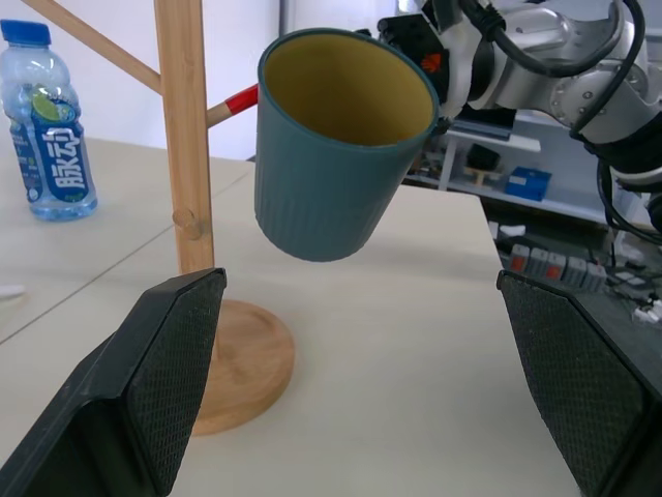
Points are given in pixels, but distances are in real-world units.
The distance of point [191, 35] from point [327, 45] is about 6.4 cm.
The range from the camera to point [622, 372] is 6.0 cm.
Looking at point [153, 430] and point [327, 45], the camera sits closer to point [153, 430].
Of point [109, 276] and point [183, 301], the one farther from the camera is point [109, 276].
